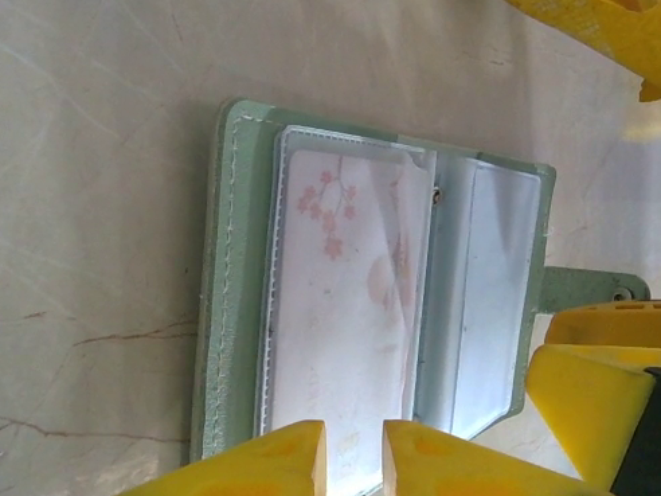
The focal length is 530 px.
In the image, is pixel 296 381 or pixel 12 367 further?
pixel 296 381

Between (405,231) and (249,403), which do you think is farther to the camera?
(405,231)

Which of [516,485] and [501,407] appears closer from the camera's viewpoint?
[516,485]

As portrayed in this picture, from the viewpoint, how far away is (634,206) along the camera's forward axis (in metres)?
0.334

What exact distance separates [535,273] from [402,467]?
15.2 centimetres

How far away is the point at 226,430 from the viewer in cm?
10.5

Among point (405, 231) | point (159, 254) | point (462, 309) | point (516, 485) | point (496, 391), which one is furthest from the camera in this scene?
point (496, 391)

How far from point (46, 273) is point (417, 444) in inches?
2.54

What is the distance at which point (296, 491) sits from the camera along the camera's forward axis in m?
0.067

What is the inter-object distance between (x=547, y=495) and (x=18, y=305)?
0.266 feet

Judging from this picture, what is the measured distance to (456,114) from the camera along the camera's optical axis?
0.549 feet

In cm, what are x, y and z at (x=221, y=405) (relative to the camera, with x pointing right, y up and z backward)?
(-2.1, -3.1, -10.4)

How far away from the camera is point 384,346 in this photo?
0.453 feet

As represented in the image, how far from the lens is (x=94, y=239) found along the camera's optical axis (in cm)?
9.1

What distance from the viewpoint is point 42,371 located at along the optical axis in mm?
88

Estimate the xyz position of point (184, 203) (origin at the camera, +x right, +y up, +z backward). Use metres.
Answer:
(-0.028, 0.009, -0.102)

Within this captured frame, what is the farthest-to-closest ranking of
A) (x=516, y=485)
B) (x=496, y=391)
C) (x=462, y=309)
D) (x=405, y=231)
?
(x=496, y=391), (x=462, y=309), (x=405, y=231), (x=516, y=485)

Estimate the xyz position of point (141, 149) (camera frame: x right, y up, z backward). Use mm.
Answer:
(-33, 17, -95)

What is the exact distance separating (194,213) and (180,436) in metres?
0.046

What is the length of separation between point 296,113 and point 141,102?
1.17 inches

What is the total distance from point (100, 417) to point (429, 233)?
0.306ft

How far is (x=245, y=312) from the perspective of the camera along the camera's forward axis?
0.104 meters

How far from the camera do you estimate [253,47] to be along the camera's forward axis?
10.9 cm
